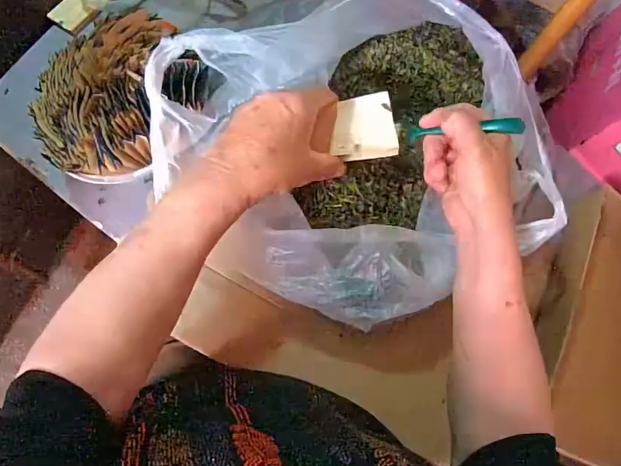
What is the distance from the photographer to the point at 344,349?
1.479ft

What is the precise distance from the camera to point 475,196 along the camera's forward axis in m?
0.341

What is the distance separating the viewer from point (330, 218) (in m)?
0.400

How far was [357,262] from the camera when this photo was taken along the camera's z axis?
1.215 feet

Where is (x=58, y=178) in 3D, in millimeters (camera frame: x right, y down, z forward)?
(-271, -61, 440)

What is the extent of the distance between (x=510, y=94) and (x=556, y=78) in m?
0.495

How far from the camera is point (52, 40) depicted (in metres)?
0.475

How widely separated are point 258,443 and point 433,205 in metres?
0.265

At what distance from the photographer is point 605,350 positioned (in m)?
0.498

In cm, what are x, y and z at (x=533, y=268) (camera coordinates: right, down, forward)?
(29.8, 4.5, 56.6)

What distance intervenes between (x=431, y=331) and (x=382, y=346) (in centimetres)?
5.2

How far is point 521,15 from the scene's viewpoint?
2.686 feet

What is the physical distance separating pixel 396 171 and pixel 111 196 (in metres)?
0.290

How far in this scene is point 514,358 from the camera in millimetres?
325

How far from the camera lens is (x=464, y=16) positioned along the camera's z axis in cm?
38.7

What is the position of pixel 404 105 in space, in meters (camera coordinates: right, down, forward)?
(0.097, -0.134, 0.463)

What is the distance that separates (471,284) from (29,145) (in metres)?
0.475
